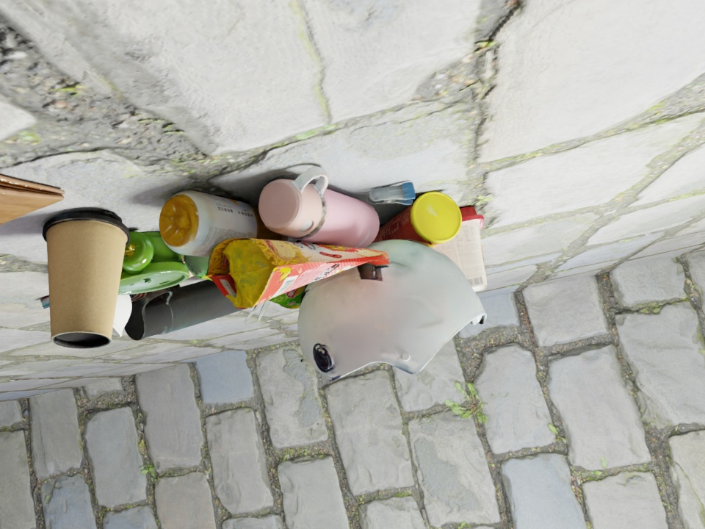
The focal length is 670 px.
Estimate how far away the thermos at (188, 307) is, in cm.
108.7
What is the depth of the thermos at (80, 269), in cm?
71.6
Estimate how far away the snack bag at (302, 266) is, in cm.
75.4
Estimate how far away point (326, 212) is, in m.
0.75
